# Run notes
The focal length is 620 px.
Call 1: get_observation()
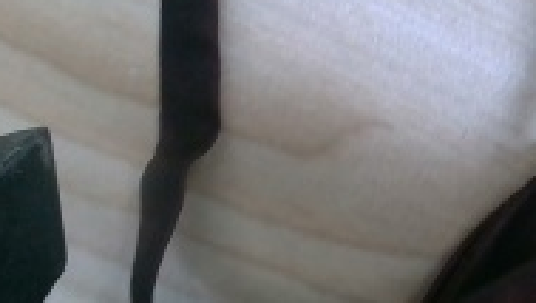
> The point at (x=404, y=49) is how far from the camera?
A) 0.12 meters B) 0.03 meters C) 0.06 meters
A)
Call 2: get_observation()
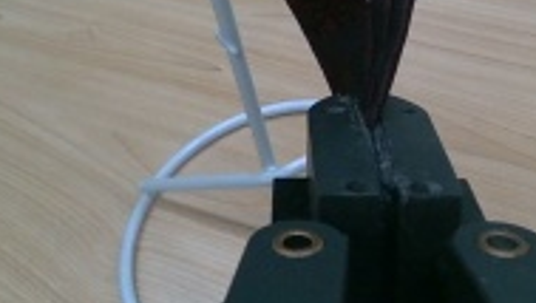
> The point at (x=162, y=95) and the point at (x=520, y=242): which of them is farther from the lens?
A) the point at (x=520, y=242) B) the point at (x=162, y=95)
B)
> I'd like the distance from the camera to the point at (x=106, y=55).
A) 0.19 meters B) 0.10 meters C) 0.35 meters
C)
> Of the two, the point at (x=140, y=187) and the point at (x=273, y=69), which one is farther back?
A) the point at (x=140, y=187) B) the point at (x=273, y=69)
B)
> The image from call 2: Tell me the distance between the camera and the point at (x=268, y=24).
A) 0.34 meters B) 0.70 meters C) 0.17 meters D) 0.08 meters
A)
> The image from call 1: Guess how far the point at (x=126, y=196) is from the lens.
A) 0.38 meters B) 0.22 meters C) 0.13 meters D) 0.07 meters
C)
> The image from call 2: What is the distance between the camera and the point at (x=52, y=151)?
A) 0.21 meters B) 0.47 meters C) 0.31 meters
C)
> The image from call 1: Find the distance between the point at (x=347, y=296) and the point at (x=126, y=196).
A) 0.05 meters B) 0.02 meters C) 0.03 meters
A)
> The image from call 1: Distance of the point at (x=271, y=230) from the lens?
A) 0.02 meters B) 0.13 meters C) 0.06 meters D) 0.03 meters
B)
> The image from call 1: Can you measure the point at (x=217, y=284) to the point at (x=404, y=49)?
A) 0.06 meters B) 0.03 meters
A)
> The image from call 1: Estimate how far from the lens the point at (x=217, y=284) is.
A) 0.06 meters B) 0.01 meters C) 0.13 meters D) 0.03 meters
C)
